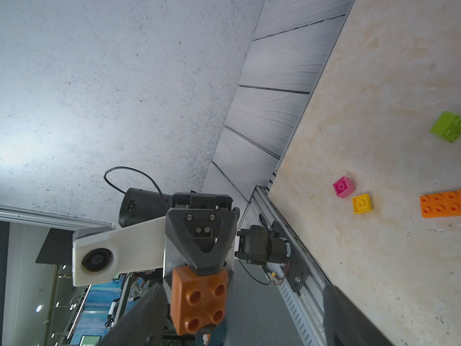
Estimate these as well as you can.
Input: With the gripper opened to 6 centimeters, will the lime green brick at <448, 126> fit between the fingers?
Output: yes
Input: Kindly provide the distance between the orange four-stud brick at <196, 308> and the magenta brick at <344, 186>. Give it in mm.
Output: 406
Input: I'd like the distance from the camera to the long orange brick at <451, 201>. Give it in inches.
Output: 11.4
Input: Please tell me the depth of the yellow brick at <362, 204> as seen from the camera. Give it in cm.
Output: 40.8
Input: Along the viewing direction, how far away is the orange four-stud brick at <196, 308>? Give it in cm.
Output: 12.4
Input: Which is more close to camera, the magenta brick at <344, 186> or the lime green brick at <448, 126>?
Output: lime green brick
